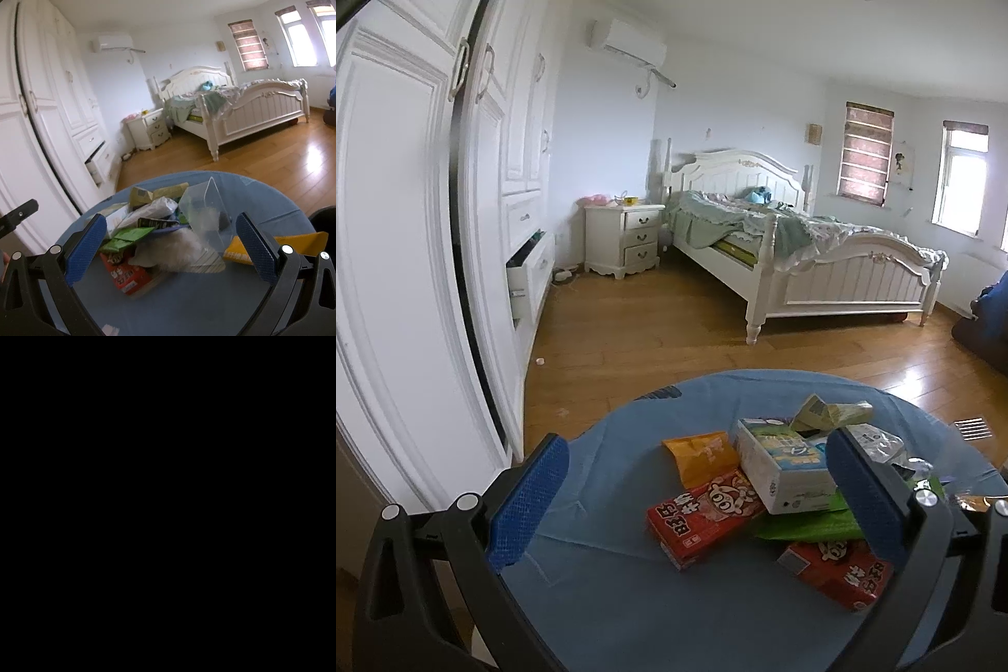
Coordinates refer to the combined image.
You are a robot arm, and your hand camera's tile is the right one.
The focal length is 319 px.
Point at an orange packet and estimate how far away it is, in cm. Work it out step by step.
Position in the image: (699, 455)
Edges: (676, 465), (730, 443)
Size in the image = √((730 - 676)² + (465 - 443)²) = 58 px
True size ≈ 5.4 cm
Depth = focal length × true size / size in the image = 319 × 5.4 / 58 = 29.7 cm
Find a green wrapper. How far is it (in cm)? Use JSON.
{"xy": [803, 525], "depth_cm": 19.9}
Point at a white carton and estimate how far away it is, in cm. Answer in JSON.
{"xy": [782, 462], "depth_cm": 20.5}
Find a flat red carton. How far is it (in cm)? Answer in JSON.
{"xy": [705, 515], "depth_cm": 21.6}
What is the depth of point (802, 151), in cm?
338.4
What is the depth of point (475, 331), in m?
0.574
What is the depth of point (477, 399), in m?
0.584
